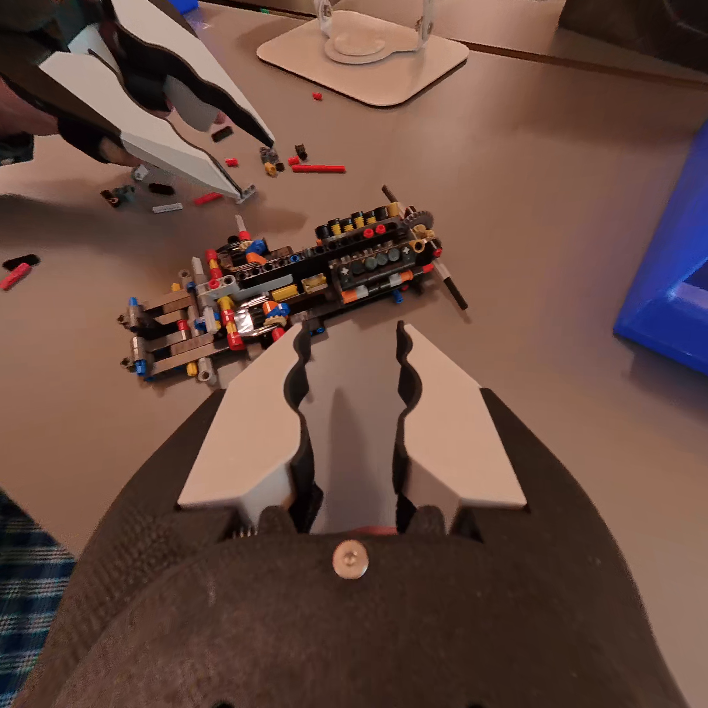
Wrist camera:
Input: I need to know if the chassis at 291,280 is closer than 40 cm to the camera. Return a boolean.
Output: true
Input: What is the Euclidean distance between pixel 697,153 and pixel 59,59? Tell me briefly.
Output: It's about 42.5 cm.
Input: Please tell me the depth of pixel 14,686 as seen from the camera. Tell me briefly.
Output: Around 18.2 cm.
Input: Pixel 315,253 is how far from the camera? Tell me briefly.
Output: The depth is 18.0 cm.
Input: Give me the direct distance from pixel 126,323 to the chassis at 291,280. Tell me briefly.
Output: About 10.5 cm, straight-line.
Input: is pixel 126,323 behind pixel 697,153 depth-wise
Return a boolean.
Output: false
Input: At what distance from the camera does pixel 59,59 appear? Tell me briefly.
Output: Pixel 59,59 sits about 15.4 cm away.
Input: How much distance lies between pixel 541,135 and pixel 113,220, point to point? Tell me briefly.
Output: The distance is about 39.0 cm.
